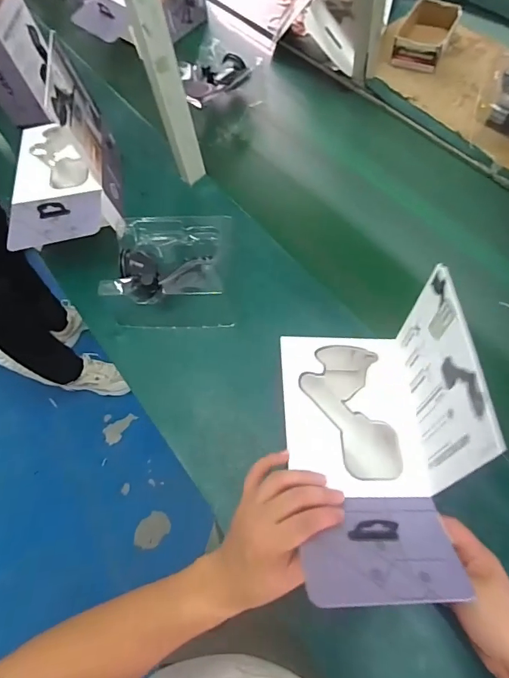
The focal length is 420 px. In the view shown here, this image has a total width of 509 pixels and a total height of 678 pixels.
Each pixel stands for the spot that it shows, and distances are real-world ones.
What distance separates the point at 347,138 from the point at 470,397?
0.876 m

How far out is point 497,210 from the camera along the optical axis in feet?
2.515

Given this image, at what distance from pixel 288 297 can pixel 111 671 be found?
50.9 cm

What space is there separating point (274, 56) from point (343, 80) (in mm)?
231

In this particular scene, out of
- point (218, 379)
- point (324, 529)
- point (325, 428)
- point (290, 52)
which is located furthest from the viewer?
point (290, 52)

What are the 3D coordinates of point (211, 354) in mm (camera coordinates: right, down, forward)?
(-64, 24, 645)

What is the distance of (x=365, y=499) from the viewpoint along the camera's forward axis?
16.86 inches

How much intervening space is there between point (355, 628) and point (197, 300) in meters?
0.497

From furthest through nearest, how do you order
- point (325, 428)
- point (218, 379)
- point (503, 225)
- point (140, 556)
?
point (140, 556) → point (503, 225) → point (218, 379) → point (325, 428)

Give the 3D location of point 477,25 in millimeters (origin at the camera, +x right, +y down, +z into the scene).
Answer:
(801, -1121, 1465)

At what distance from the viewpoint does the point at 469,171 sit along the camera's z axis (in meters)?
0.789

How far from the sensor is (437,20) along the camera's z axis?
37.46 inches

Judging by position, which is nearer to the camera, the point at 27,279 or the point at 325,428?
the point at 325,428

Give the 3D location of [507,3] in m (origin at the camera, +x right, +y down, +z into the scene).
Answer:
(0.837, -1.108, 1.345)

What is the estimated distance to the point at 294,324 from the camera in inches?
26.12

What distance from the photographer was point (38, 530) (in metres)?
1.248

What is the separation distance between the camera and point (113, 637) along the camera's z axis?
1.323 feet

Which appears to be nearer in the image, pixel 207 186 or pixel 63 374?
pixel 207 186

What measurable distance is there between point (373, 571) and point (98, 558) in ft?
3.634

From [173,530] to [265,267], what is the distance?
894 millimetres

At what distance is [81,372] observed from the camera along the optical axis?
1391 millimetres

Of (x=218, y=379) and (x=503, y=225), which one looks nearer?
(x=218, y=379)

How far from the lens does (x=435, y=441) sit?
1.374 ft
